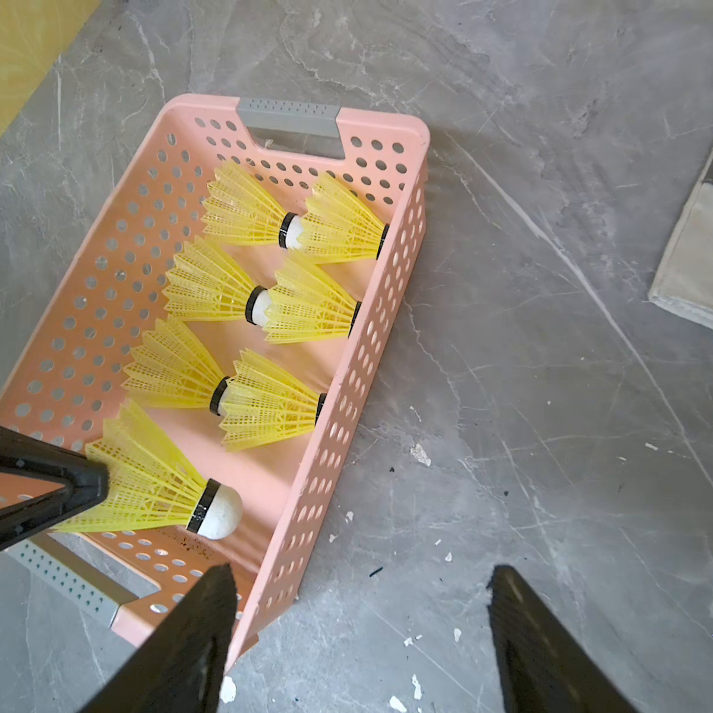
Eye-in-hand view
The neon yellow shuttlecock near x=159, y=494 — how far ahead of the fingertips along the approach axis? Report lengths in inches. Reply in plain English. Ignoring sideways offset, the neon yellow shuttlecock near x=159, y=494 is ahead of the fingertips along the approach axis by 2.8 in.
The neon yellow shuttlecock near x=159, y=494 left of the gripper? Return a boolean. true
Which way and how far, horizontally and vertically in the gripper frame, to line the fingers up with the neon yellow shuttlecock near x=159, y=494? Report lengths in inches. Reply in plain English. In the gripper's own frame, pointing the fingers straight at the neon yellow shuttlecock near x=159, y=494 calls for a shift of 3.4 in left and 1.7 in down.
